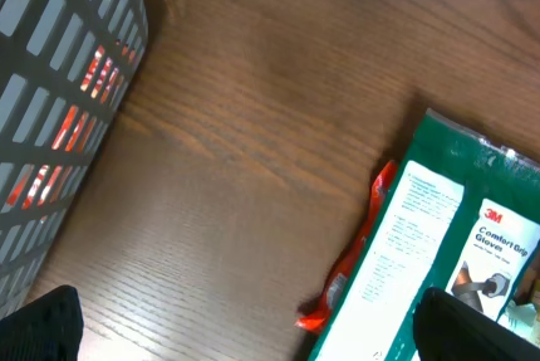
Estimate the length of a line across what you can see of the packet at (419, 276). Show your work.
True size ≈ 12.2 cm
Endpoints: (366, 251), (498, 314)
Size in pixels = √((498 − 366)² + (314 − 251)²) = 146 px
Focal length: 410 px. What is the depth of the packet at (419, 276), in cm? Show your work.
Depth = focal length × true size ÷ size in pixels = 410 × 12.2 ÷ 146 = 34.3 cm
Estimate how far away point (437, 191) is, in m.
0.328
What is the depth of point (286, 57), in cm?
37.9
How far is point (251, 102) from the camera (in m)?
0.375
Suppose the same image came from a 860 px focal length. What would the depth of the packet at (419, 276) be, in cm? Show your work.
Depth = focal length × true size ÷ size in pixels = 860 × 12.2 ÷ 146 = 71.9 cm
